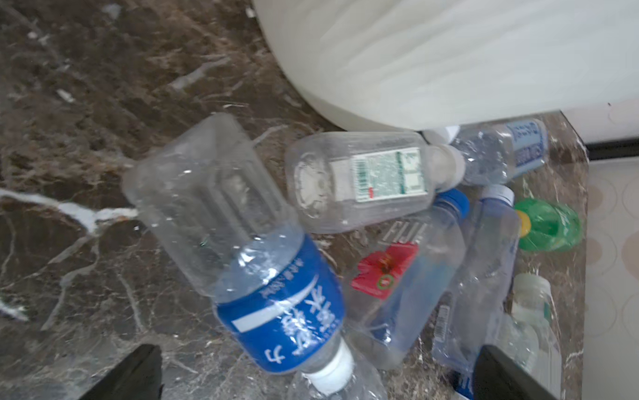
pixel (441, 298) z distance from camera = 12 in.
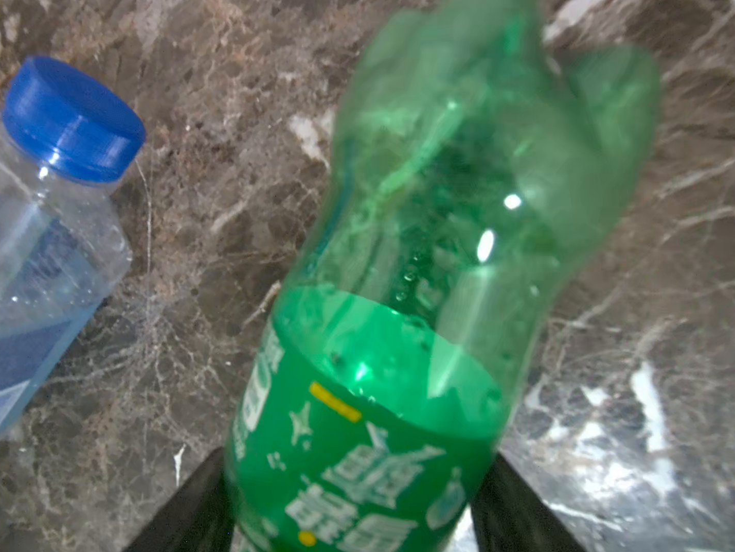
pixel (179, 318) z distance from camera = 5 in.
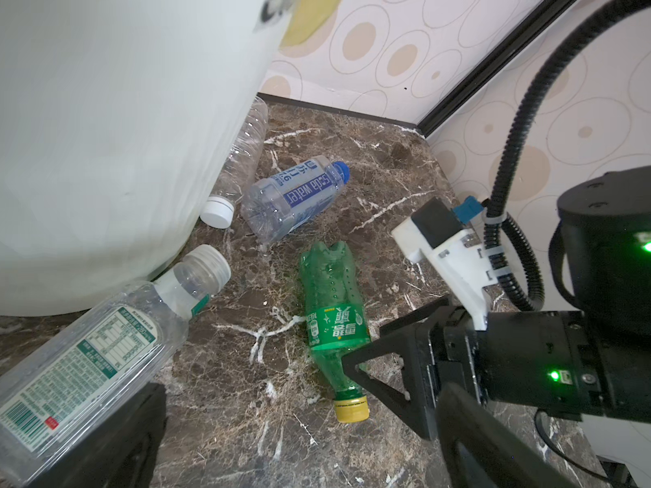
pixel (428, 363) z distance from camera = 7 in.
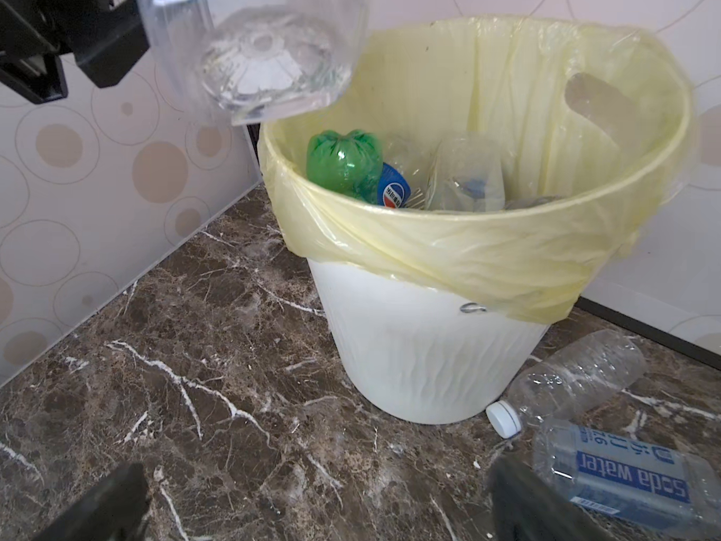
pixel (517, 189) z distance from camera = 16 in.
